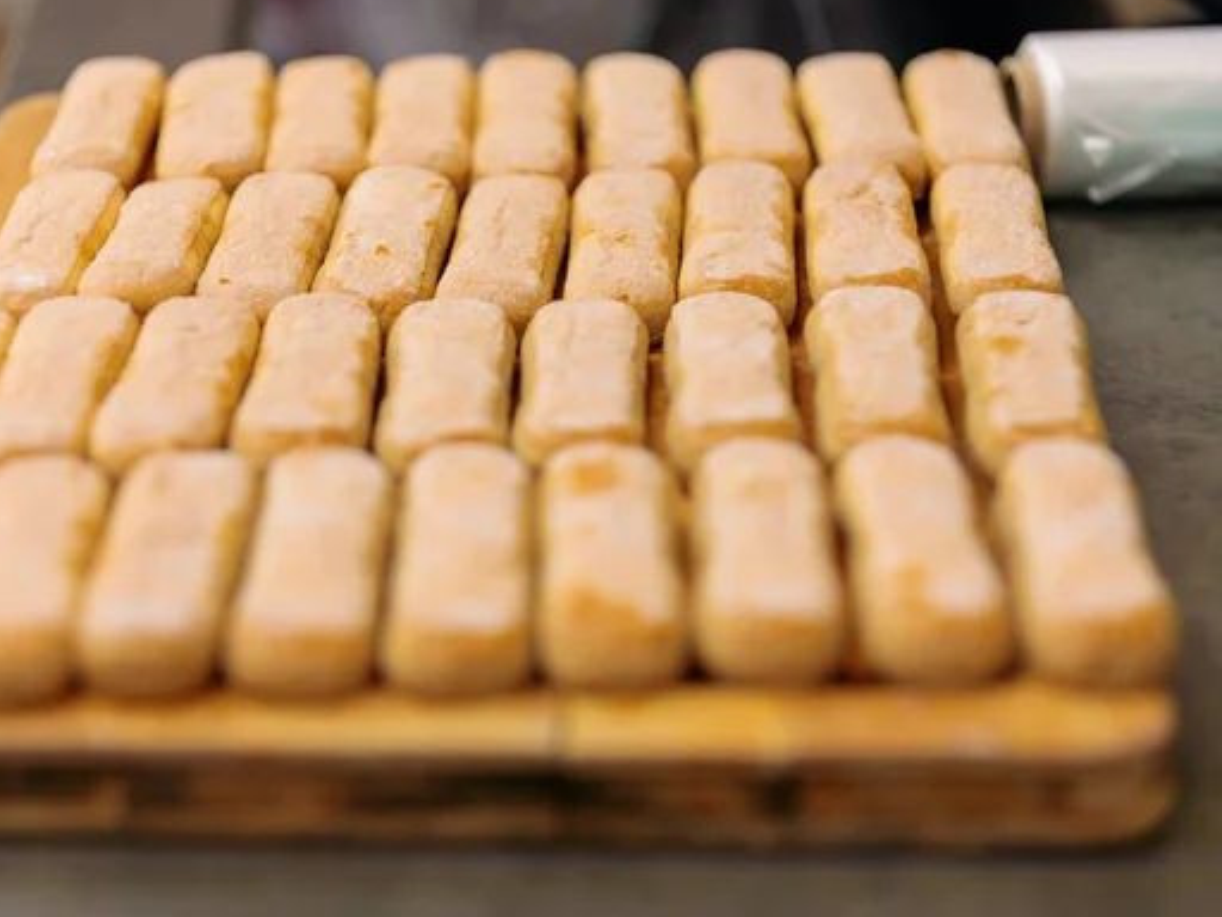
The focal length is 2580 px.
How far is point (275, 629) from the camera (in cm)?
57.5
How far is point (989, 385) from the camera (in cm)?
64.0
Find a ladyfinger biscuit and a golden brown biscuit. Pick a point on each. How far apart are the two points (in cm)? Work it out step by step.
Ladyfinger biscuit: at (461, 574), depth ≈ 58.5 cm
Golden brown biscuit: at (313, 576), depth ≈ 58.5 cm
Offset across the image ≈ 3.3 cm
Depth offset = 58.5 - 58.5 = 0.0 cm
Distance = sqrt(offset across the image^2 + depth offset^2) = sqrt(3.3^2 + 0.0^2) = 3.3 cm
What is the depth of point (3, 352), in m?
0.68
